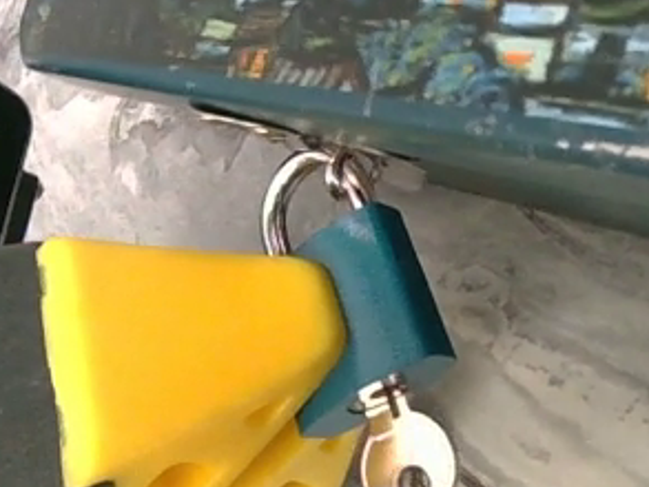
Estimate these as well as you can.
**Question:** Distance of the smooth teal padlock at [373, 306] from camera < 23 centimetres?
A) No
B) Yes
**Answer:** B) Yes

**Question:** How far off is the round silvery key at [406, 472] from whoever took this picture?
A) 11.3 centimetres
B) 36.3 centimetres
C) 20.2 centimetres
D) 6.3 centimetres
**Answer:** A) 11.3 centimetres

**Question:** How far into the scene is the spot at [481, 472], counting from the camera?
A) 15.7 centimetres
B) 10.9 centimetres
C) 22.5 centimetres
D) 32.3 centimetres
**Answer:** A) 15.7 centimetres

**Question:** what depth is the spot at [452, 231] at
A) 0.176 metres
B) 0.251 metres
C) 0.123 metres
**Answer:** A) 0.176 metres

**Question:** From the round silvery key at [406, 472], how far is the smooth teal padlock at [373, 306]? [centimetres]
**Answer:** 2.2 centimetres

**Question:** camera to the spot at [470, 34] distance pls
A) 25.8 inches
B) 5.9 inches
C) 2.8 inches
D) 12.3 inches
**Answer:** C) 2.8 inches

